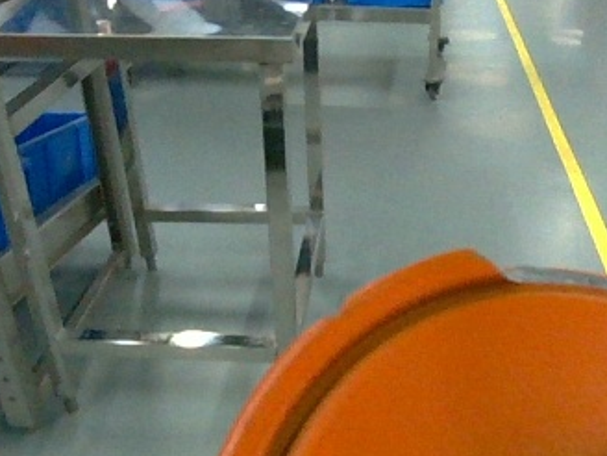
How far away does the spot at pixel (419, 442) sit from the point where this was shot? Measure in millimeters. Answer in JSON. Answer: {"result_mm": 83}
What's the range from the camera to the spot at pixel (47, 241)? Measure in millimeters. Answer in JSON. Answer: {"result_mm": 1728}
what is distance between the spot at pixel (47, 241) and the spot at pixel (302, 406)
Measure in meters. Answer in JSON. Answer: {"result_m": 1.739}
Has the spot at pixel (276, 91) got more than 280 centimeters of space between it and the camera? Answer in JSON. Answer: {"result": false}
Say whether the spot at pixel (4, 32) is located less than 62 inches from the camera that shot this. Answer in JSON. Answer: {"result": true}
